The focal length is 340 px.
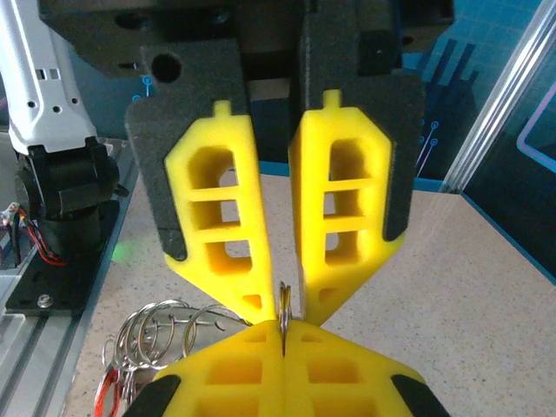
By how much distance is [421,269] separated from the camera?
1.754 ft

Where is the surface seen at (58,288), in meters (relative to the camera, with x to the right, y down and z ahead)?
(-0.237, 0.082, 0.361)

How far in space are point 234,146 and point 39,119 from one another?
0.311m

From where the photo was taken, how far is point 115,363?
31.0 centimetres

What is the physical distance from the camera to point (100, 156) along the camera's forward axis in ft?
1.130

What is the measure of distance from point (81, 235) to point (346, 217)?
379 mm

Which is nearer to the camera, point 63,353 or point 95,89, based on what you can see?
point 63,353

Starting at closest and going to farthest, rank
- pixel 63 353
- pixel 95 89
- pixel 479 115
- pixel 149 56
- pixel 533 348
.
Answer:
pixel 149 56 → pixel 63 353 → pixel 533 348 → pixel 95 89 → pixel 479 115

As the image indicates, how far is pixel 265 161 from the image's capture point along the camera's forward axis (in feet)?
2.468

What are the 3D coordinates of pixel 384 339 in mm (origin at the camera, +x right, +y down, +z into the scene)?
(127, 154, 410)

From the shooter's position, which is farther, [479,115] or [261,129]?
[479,115]

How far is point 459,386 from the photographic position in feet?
1.237

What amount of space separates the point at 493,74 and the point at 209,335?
30.17 inches

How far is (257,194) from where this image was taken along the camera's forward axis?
0.262ft

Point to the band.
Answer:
[283,302]

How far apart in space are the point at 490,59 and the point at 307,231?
81.2cm

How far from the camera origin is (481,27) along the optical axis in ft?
2.147

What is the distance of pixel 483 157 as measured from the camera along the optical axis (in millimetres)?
796
